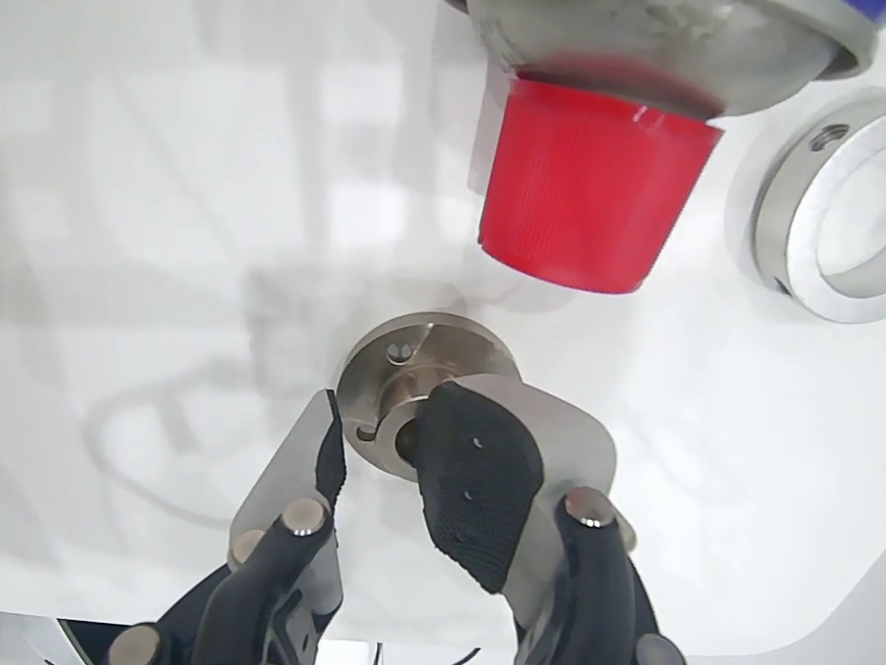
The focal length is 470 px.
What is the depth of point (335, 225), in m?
0.125
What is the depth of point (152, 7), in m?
0.100
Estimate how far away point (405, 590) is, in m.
0.206
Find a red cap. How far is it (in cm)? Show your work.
Pixel: (592, 187)
Endpoints: (569, 287), (618, 99)
Size in the image = sqrt((618 - 569)^2 + (287 - 99)^2) = 194 px
Real size ≈ 2.9 cm
Depth = focal length * real size / size in the image = 470 * 2.9 / 194 = 7.0 cm
